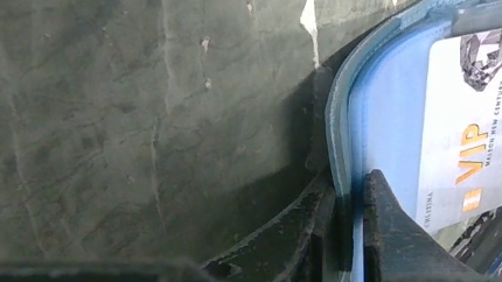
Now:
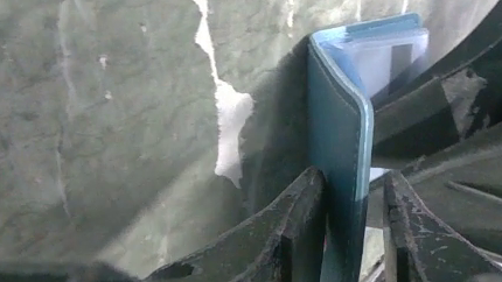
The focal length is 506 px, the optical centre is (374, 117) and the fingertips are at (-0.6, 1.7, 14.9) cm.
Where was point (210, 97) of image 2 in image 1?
[309, 84]
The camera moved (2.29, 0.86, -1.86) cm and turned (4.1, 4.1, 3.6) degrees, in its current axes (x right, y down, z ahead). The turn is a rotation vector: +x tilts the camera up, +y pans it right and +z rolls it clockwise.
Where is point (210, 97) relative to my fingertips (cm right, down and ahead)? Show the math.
Match in image 1: (309, 84)
Lens distortion: small
Corrected for the turn = (309, 84) rotated by (-4.1, -4.1, -3.6) degrees = (271, 125)
Disparity in x = 271 − 210 = 61 px
Pixels from centre = 271 − 374 = -103 px
Depth = (focal length × move right − pixels from centre × move ahead) / disparity = (506 × 2.29 − (-103) × (-1.86)) / 61 = (1158.74 − 191.58) / 61 = 967.16 / 61 = 15.9 cm
Right of the camera = (x − centre x) × depth / focal length = (210 − 374) × 15.9 / 506 = -5.2 cm
Down from the camera = (y − centre y) × depth / focal length = (97 − 117) × 15.9 / 506 = -0.6 cm
Offset = (right, down, depth) − fingertips = (-5.2, -0.6, 15.9) − (-0.6, 1.7, 14.9) = (-4.6, -2.3, 1.0) cm
Is that point where the fingertips would close? no
